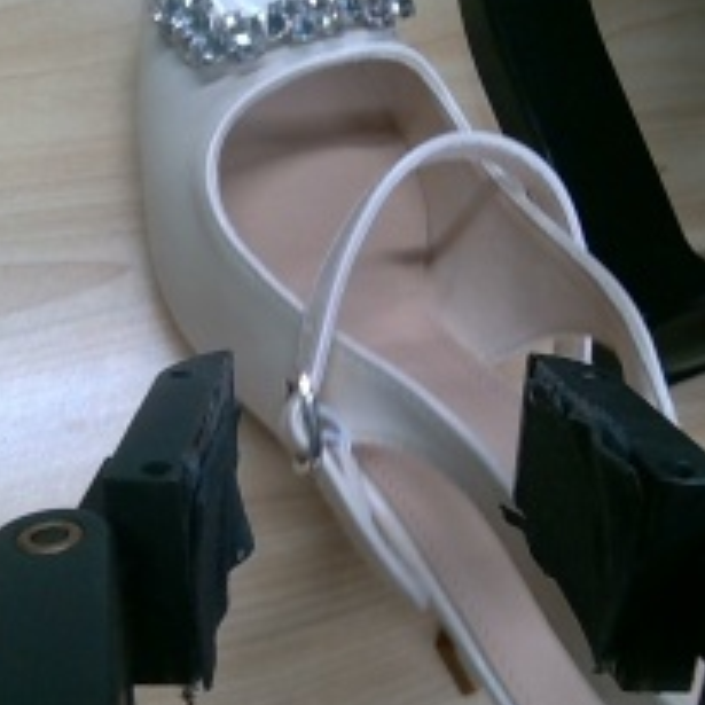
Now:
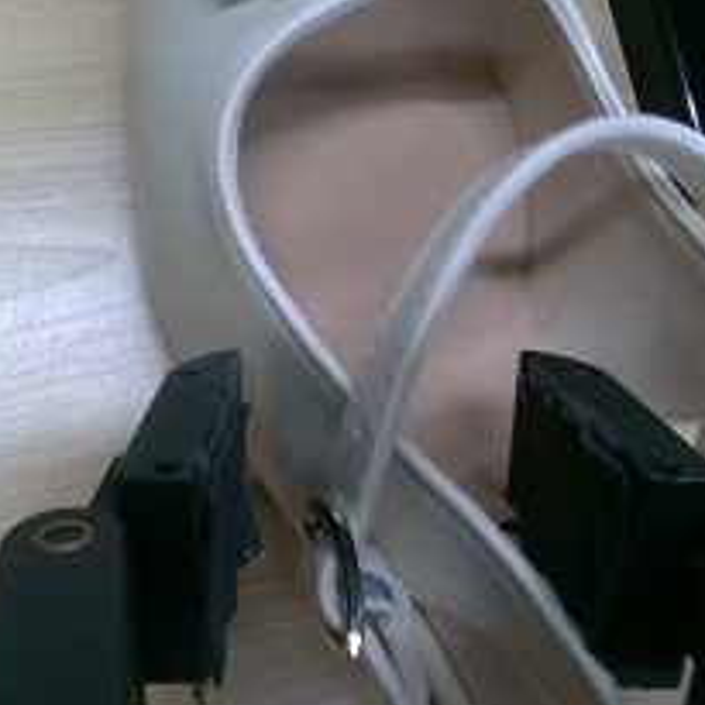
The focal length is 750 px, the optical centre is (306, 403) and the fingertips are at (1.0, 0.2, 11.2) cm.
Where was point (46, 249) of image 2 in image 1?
[77, 264]
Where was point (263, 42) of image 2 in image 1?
[230, 106]
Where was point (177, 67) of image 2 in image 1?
[169, 131]
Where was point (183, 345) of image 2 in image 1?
[189, 329]
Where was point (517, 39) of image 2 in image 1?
[406, 101]
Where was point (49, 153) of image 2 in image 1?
[77, 197]
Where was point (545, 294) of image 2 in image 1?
[444, 274]
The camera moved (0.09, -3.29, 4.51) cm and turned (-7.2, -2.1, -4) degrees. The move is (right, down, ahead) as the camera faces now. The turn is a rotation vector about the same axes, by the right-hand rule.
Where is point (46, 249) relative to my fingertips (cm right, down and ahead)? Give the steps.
Same point in image 1: (77, 264)
Lens distortion: small
Without the rotation = (77, 264) rotated by (7.2, 2.1, 4) degrees = (113, 150)
Parallax in y = 150 − 249 = -99 px
Pixels from centre = 150 − 403 = -253 px
Depth = (focal length × move down − pixels from centre × move ahead) / parallax = (750 × (-3.29) − (-253) × 4.51) / (-99) = (-2467.5 − (-1141.03)) / (-99) = -1326.47 / (-99) = 13.4 cm
Right of the camera = (x − centre x) × depth / focal length = (46 − 306) × 13.4 / 750 = -4.6 cm
Down from the camera = (y − centre y) × depth / focal length = (249 − 403) × 13.4 / 750 = -2.8 cm
Offset = (right, down, depth) − fingertips = (-4.6, -2.8, 13.4) − (1.0, 0.2, 11.2) = (-5.6, -3.0, 2.2) cm
Is that point where the fingertips would close? no
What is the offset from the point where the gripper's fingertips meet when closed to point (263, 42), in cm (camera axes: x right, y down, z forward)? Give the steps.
Same point in image 1: (230, 106)
Lens distortion: small
Without the rotation = (230, 106) rotated by (7.2, 2.1, 4) degrees = (279, -12)
Parallax in y = -12 − 42 = -54 px
Pixels from centre = -12 − 403 = -415 px
Depth = (focal length × move down − pixels from centre × move ahead) / parallax = (750 × (-3.29) − (-415) × 4.51) / (-54) = (-2467.5 − (-1871.65)) / (-54) = -595.85 / (-54) = 11.0 cm
Right of the camera = (x − centre x) × depth / focal length = (263 − 306) × 11.0 / 750 = -0.6 cm
Down from the camera = (y − centre y) × depth / focal length = (42 − 403) × 11.0 / 750 = -5.3 cm
Offset = (right, down, depth) − fingertips = (-0.6, -5.3, 11.0) − (1.0, 0.2, 11.2) = (-1.6, -5.5, -0.2) cm
Is that point where the fingertips would close? no
